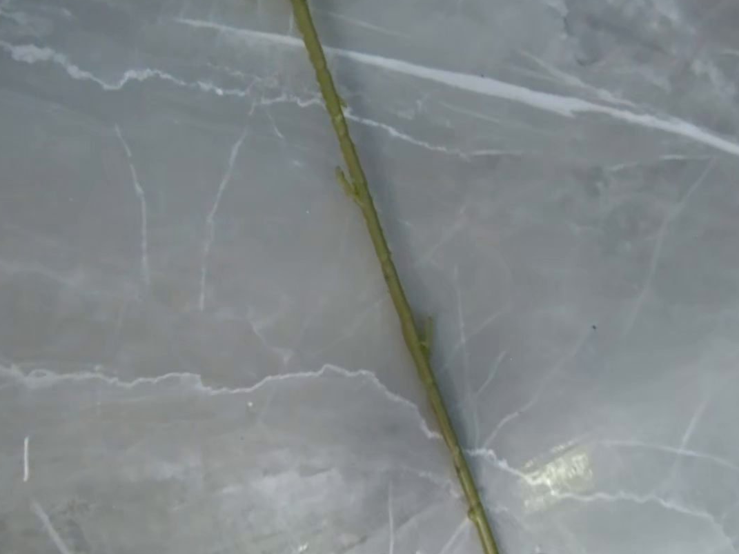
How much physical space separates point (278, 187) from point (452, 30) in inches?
2.78

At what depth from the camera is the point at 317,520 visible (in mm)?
140

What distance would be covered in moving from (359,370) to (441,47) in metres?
0.096

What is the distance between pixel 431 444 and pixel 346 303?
0.048m

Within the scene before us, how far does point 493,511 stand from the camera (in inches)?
5.24

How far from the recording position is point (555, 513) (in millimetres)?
131

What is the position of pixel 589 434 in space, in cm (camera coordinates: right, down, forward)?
(6.8, 4.6, 13.1)

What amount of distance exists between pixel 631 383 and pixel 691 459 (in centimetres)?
3.0

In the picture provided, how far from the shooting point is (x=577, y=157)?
5.50 inches

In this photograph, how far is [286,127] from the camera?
15.2cm

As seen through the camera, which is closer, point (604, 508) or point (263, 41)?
point (604, 508)

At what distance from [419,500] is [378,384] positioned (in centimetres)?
3.5

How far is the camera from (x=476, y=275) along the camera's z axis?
140 millimetres

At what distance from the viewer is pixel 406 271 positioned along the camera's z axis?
14.3 cm

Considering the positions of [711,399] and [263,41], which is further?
[263,41]

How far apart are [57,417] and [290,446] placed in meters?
0.066

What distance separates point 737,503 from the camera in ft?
0.404

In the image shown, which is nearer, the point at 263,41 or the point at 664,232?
the point at 664,232

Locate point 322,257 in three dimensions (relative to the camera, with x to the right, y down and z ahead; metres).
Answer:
(-0.013, -0.005, 0.147)

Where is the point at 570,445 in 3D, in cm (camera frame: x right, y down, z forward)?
(6.2, 4.9, 13.2)

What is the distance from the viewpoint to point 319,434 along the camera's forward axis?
14.2 cm
